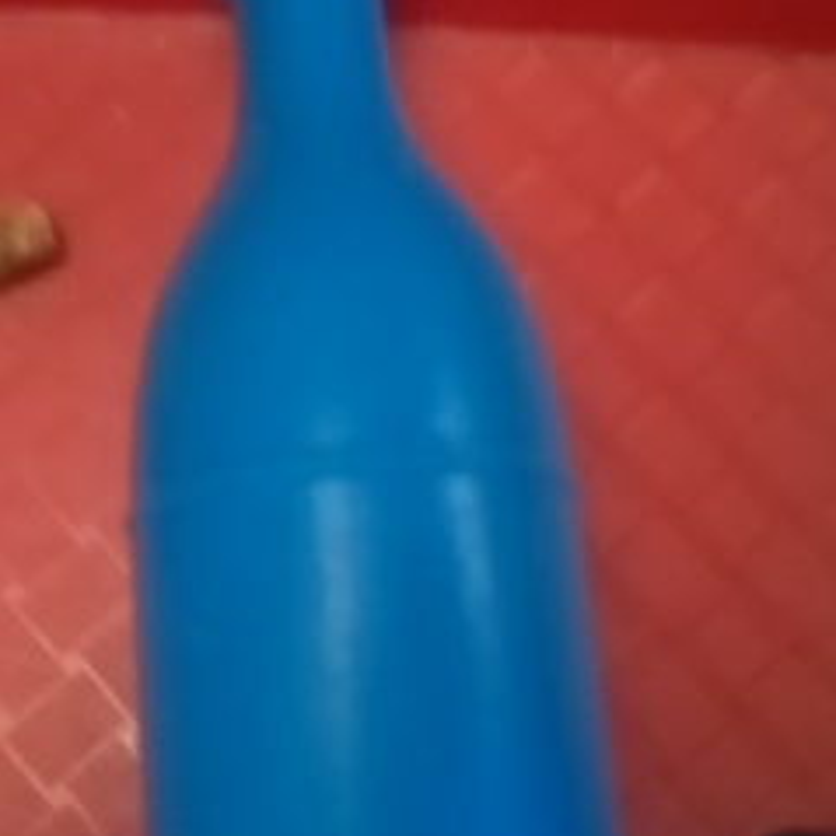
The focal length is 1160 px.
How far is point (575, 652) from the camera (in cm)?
8.7
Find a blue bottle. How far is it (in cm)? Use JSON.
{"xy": [376, 701], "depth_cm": 8.0}
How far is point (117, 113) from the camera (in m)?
0.116
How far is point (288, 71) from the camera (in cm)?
9.4
